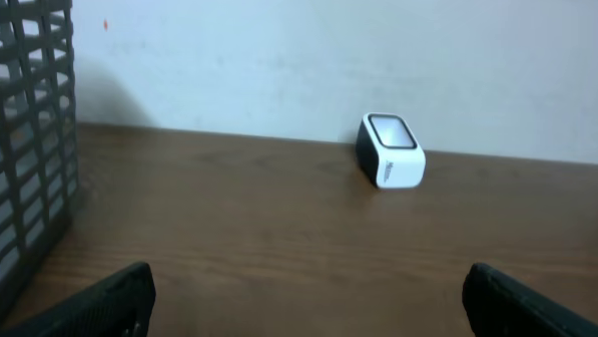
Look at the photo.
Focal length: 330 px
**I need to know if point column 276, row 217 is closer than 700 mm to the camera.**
yes

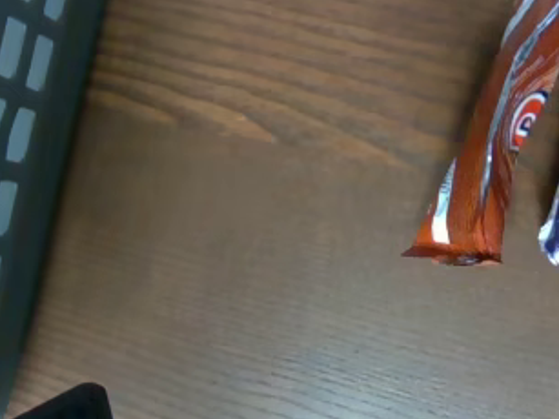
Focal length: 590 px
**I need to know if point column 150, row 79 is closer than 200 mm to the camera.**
no

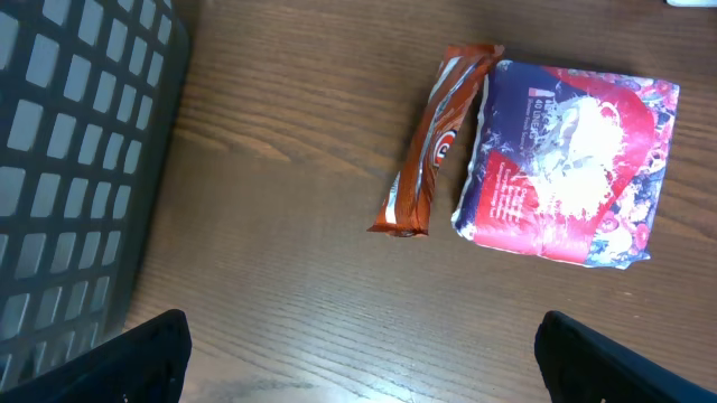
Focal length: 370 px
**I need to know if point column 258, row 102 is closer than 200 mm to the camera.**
no

